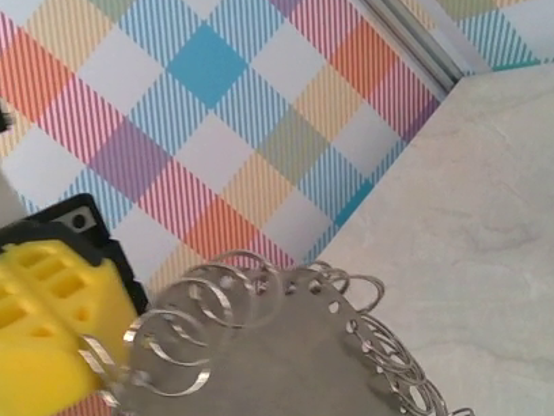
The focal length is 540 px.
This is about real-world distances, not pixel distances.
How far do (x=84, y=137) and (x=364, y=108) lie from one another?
0.429 metres

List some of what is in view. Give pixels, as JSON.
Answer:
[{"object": "keyring", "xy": [429, 401]}]

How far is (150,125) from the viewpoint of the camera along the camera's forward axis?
756 mm

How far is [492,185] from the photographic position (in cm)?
60.9

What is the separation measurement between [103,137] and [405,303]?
45.7cm

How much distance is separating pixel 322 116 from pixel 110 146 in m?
0.324

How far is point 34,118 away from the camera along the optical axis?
27.70 inches

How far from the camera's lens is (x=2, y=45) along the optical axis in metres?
0.681

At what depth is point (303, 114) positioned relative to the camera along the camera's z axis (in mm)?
832

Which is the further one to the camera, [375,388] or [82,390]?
[375,388]

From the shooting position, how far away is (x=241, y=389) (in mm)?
138

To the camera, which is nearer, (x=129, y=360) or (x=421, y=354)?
(x=129, y=360)

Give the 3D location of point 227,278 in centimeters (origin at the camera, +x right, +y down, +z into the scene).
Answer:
(-1.4, 1.9, 14.5)

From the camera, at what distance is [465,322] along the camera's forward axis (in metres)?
0.498

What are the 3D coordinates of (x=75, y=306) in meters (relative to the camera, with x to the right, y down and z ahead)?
(-0.057, 0.028, 0.144)

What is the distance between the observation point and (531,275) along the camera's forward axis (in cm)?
48.2

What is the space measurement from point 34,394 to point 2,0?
2.280 feet

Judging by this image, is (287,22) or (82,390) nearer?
(82,390)
